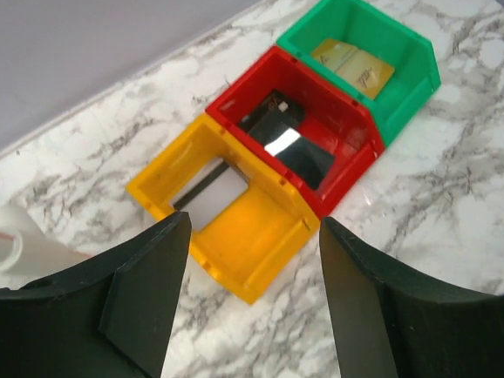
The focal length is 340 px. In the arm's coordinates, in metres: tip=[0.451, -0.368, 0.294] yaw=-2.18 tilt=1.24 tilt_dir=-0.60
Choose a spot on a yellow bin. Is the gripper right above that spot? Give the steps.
Yellow bin: at (154, 188)
Spot straight below the gripper: (265, 277)
Error right in the picture: about -0.125 m
Error up in the picture: about 0.097 m
Picture right, in the arm's axes = (cos(yaw), sin(yaw)) = (cos(-2.18), sin(-2.18)) = (-0.572, -0.820)
Picture up, in the arm's axes = (-sin(yaw), cos(yaw)) = (0.820, -0.572)
Move = error right * picture right + error up * picture up = -0.125 * (-0.572, -0.820) + 0.097 * (0.820, -0.572) = (0.151, 0.047) m
New position = tip + move = (0.451, -0.368) + (0.151, 0.047) = (0.602, -0.321) m
Length of the move = sqrt(0.151^2 + 0.047^2) = 0.158 m
Lined up (within 0.02 m)? 0.158 >= 0.02, so no
